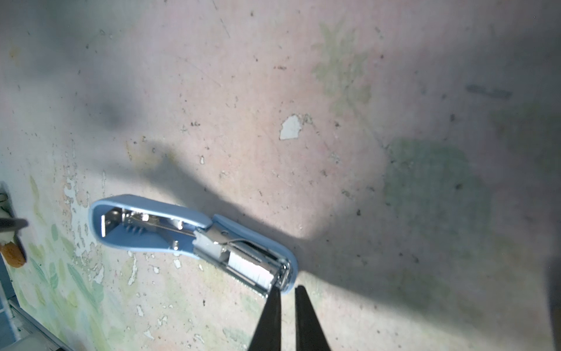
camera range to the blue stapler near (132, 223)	0.11 metres.
